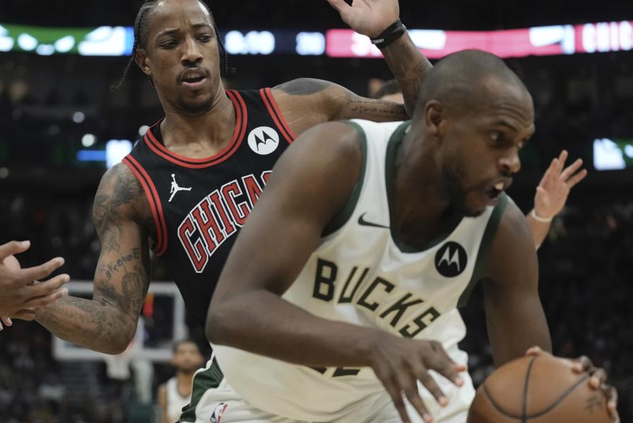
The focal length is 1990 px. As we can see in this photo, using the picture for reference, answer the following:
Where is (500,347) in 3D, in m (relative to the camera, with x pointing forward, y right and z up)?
(6.38, 0.59, -0.44)

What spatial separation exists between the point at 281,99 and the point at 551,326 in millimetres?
36788

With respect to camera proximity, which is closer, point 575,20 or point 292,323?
point 292,323

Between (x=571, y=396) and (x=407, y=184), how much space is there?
0.88 m

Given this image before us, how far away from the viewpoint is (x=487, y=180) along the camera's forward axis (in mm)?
5395

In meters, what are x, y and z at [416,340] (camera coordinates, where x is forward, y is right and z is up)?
(4.84, 0.24, -0.31)

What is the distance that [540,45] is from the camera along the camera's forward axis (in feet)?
148

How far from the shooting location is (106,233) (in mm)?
7996

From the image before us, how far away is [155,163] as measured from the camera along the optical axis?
8117mm

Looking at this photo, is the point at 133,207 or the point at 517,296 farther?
the point at 133,207

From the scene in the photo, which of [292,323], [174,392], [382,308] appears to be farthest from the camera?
[174,392]

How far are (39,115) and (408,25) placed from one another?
8891 mm

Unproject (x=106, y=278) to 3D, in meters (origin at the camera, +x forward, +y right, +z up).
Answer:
(7.83, -0.83, -0.26)

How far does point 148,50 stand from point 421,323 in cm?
265

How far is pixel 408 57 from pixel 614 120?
1449 inches

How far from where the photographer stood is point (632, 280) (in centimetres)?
4694

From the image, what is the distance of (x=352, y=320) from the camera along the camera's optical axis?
6109 mm

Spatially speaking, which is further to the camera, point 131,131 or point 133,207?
point 131,131

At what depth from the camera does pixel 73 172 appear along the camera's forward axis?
4634 cm

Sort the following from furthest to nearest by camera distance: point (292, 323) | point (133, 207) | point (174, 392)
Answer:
point (174, 392), point (133, 207), point (292, 323)

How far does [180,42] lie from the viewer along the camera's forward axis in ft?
27.1

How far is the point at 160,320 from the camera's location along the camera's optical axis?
1201 inches

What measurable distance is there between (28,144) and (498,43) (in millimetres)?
10981
